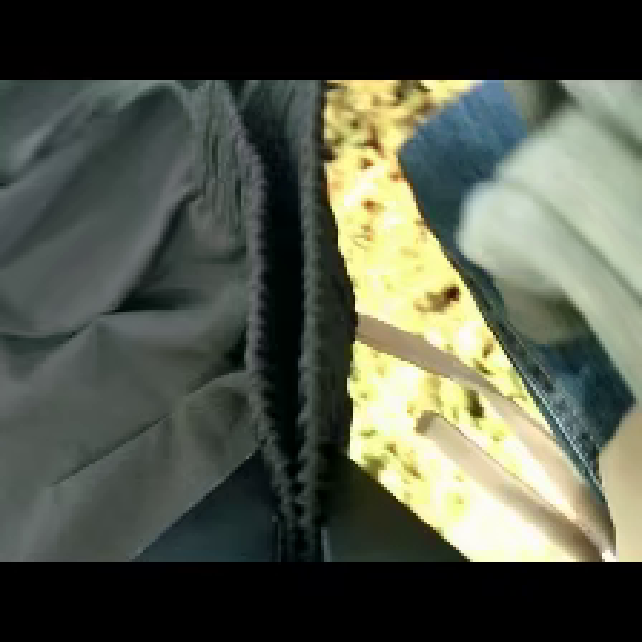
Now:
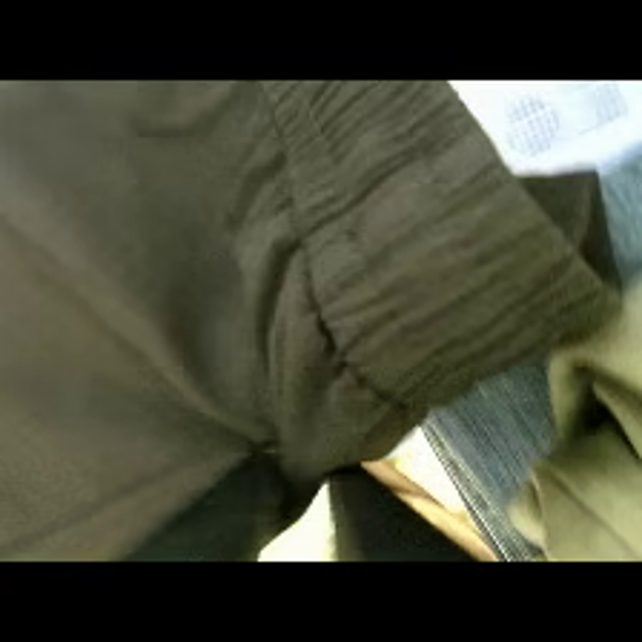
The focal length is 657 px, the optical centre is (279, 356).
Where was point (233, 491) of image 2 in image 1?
on the gripper
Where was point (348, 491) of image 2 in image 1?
on the gripper
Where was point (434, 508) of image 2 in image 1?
[495, 384]
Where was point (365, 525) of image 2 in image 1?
on the gripper
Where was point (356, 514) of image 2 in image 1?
on the gripper
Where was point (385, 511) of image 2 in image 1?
on the gripper
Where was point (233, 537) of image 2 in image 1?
on the gripper
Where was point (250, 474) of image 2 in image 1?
on the gripper
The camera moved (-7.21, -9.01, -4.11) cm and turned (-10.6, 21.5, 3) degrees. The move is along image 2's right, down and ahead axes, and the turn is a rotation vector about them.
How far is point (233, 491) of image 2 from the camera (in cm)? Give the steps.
Same point in image 1: it moves with the camera, so can't triangulate
Depth ≈ 12.8 cm
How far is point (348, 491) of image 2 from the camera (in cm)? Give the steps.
Same point in image 1: it moves with the camera, so can't triangulate
Depth ≈ 12.9 cm
